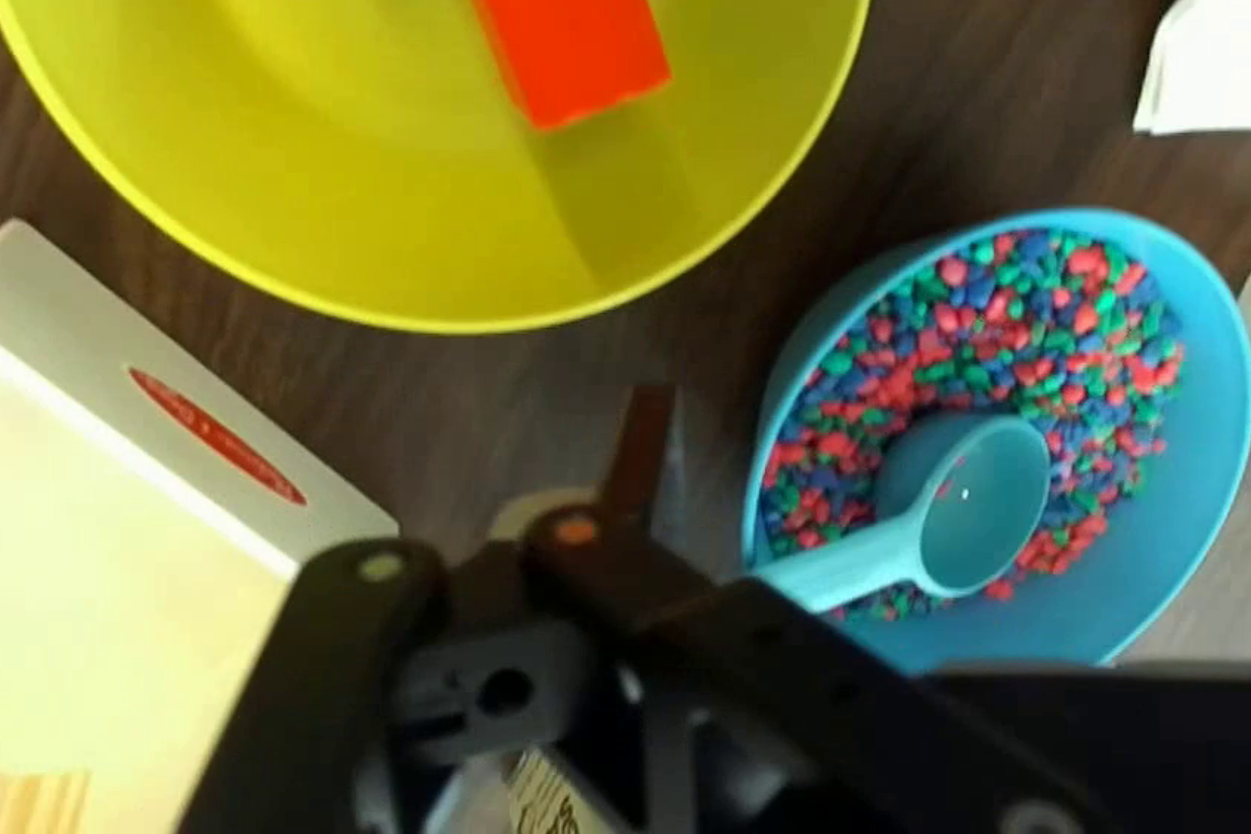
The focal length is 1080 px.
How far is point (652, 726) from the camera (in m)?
0.096
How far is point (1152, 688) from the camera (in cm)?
9.4
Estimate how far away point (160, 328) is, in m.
0.287
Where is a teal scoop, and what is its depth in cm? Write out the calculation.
Position in the image: (988, 509)
Edge pixels: (876, 481), (974, 592)
Size in pixels = sqrt((974 - 876)^2 + (592 - 481)^2) = 148 px
Actual size: about 4.9 cm
Distance from the camera = focal length * actual size / size in pixels = 1080 * 4.9 / 148 = 35.8 cm
